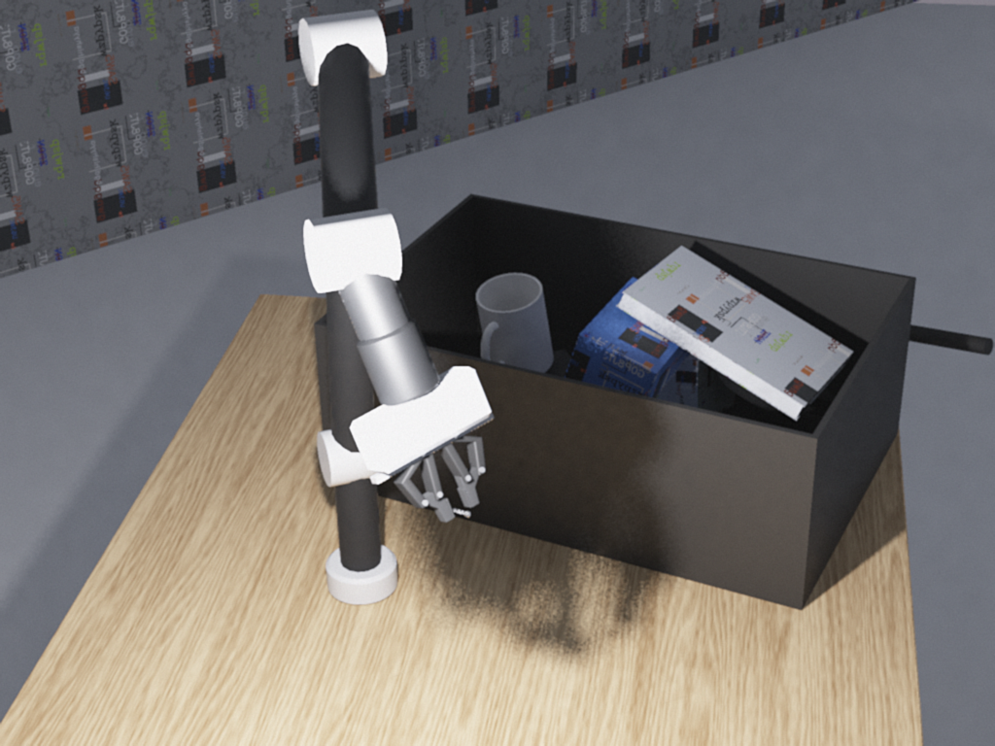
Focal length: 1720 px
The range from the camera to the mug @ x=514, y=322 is 2.07 m.
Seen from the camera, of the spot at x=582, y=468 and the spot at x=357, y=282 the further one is the spot at x=582, y=468.
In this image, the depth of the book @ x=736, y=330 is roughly 1.99 m.
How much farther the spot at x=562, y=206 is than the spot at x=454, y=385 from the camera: 3.47 m.
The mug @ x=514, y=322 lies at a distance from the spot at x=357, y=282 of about 0.72 m.
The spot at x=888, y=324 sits 1.97 m from the camera.
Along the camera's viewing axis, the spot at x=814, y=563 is 1.87 m out.
